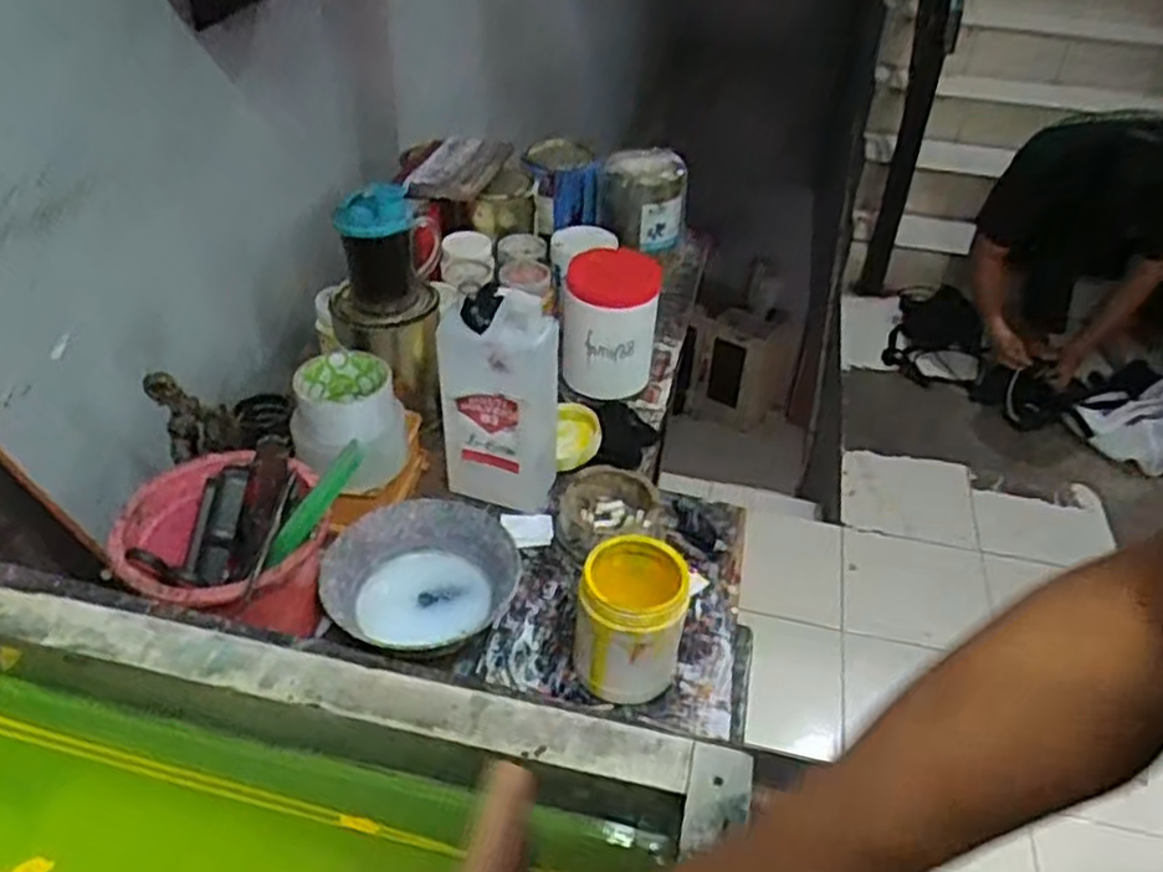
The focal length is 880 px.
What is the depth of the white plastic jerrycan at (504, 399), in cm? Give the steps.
Opposite edges: (497, 287), (497, 506)
Real size ≈ 20.4 cm
Size in pixels = 506 − 287 = 219 px
Depth = focal length × real size / size in pixels = 880 × 20.4 / 219 = 82.0 cm
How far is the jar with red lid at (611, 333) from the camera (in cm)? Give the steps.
Opposite edges: (617, 248), (599, 401)
Real size ≈ 17.3 cm
Size in pixels = √((617 − 599)² + (401 − 248)²) = 154 px
Depth = focal length × real size / size in pixels = 880 × 17.3 / 154 = 98.9 cm
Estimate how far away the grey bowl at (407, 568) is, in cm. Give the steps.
Opposite edges: (318, 574), (521, 574)
Real size ≈ 17.0 cm
Size in pixels = 521 − 318 = 203 px
Depth = focal length × real size / size in pixels = 880 × 17.0 / 203 = 73.7 cm
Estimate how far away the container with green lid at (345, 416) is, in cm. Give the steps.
Opposite edges: (349, 350), (349, 494)
Real size ≈ 13.1 cm
Size in pixels = 494 − 350 = 144 px
Depth = focal length × real size / size in pixels = 880 × 13.1 / 144 = 80.1 cm
